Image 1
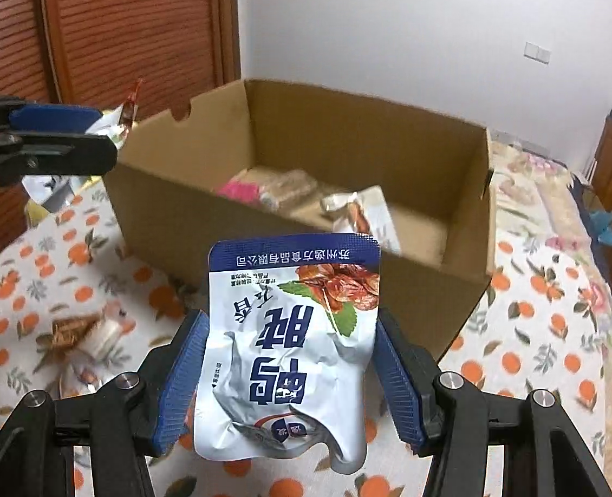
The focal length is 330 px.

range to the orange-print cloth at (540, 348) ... 0.244 meters.
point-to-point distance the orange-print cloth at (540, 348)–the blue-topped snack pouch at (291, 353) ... 0.271 meters.
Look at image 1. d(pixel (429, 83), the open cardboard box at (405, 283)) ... 2.035 meters.
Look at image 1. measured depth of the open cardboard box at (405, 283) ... 0.165 meters.
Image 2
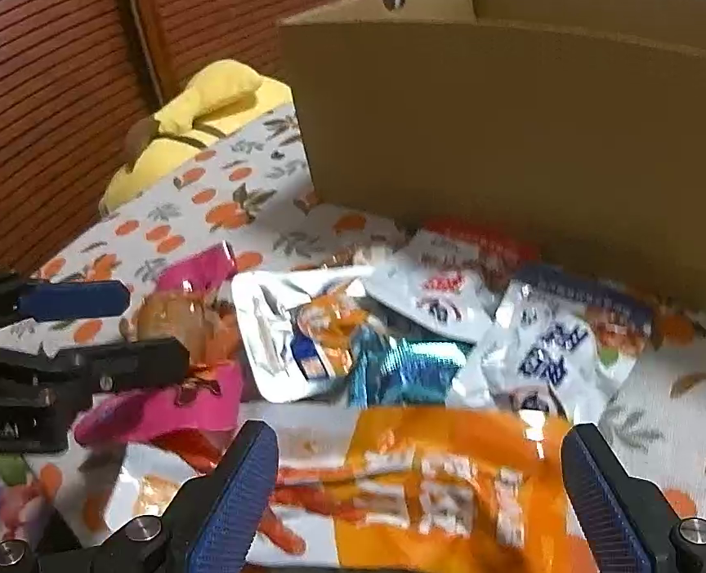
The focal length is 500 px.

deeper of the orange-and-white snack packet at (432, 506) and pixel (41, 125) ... Pixel (41, 125).
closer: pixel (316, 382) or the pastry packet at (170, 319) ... Pixel (316, 382).
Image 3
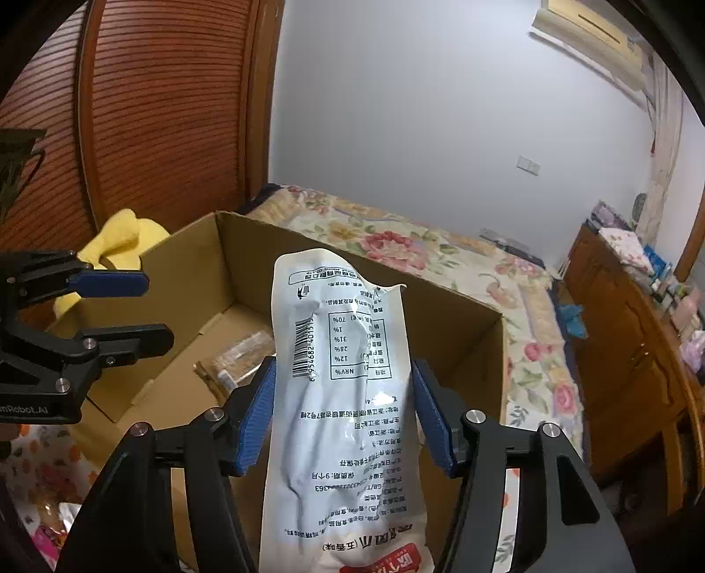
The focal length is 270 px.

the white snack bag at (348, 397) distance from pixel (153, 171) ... 0.939 meters.
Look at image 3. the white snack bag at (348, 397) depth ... 0.111 meters.
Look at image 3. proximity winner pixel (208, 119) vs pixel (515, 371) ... Pixel (515, 371).
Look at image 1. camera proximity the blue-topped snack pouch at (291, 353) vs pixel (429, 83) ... The blue-topped snack pouch at (291, 353).
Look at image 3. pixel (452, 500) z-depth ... 0.121 meters.
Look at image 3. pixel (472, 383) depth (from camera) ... 0.190 meters.
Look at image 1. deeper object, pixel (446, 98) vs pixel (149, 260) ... Pixel (446, 98).
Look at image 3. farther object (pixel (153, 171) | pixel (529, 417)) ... Pixel (153, 171).
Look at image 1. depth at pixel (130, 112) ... 0.142 meters.
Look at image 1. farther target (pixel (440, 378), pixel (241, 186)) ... Pixel (241, 186).
